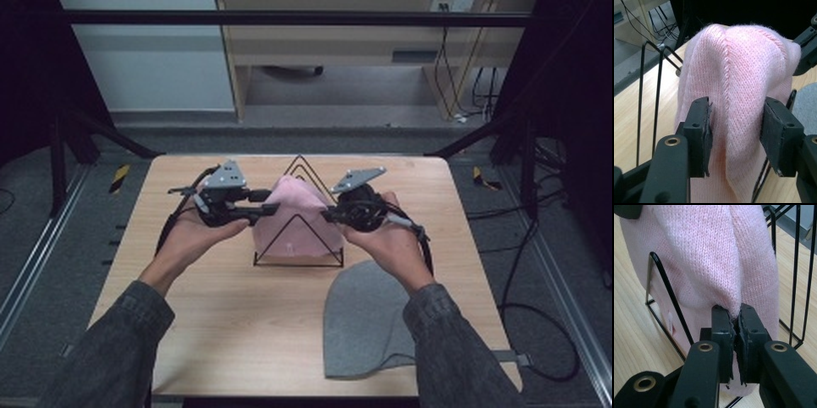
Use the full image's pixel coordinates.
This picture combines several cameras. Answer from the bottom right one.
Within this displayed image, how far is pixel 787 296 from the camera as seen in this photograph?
323mm

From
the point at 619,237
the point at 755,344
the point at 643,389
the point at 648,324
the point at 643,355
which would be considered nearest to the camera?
the point at 643,389

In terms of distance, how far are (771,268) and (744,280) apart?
2.0 cm

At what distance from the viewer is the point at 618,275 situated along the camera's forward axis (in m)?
0.31

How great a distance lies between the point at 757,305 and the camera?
0.13m

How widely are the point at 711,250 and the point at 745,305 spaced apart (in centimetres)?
3.9

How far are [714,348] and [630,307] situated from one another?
0.824 feet

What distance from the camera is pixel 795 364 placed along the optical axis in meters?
0.06

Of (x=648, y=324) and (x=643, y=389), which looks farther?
(x=648, y=324)

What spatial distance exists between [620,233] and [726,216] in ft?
1.17

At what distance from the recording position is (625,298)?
292mm

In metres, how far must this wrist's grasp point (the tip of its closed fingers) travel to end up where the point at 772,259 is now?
0.05

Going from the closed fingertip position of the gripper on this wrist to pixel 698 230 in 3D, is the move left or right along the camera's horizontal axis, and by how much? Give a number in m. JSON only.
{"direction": "left", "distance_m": 0.017}

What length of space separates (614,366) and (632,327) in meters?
0.06

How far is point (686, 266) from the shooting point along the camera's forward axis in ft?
0.31

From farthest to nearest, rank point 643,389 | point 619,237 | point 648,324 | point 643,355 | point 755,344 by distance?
point 619,237 → point 648,324 → point 643,355 → point 755,344 → point 643,389

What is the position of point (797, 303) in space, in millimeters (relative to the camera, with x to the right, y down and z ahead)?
(141, -5, 316)

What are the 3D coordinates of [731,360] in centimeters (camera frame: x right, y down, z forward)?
(0.7, 2.4, 8.1)

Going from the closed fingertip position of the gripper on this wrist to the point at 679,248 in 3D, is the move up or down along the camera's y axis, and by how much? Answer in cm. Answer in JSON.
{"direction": "up", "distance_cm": 3.4}

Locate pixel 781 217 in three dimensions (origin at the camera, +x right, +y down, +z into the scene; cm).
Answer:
(50.7, -68.2, 139.4)

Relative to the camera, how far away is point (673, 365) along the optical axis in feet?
0.80

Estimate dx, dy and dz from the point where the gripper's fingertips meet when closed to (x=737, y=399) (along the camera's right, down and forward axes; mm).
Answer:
(19, 110, 118)

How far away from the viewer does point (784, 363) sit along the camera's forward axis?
0.200ft

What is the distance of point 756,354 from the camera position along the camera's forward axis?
0.254 ft

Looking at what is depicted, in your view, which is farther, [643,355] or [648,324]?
[648,324]

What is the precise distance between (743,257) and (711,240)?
0.02 metres

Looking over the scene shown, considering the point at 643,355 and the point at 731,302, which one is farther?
the point at 643,355
